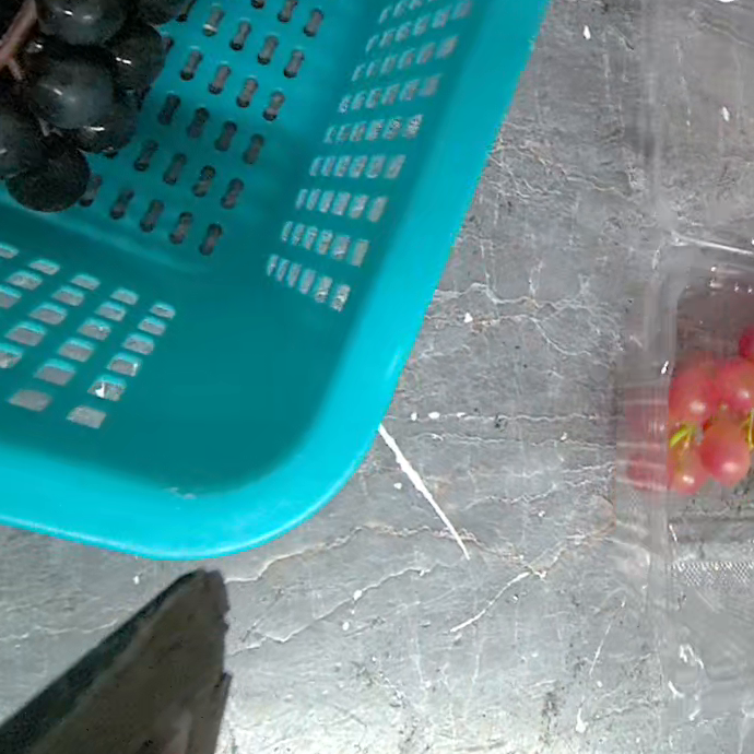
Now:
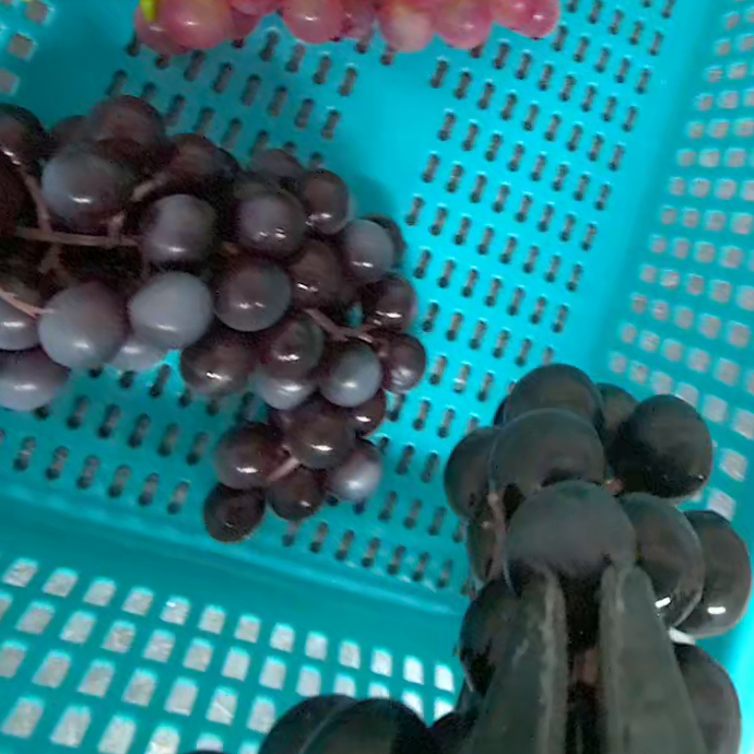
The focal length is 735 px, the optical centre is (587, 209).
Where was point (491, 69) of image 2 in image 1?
out of view
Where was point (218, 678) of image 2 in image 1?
out of view
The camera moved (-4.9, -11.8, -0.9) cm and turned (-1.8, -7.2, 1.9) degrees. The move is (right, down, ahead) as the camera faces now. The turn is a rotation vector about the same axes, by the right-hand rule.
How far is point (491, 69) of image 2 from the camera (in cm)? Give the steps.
In image 1: out of view, so can't triangulate
Estimated depth ≈ 26.7 cm
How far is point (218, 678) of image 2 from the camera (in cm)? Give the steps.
In image 1: out of view, so can't triangulate
Estimated depth ≈ 20.1 cm
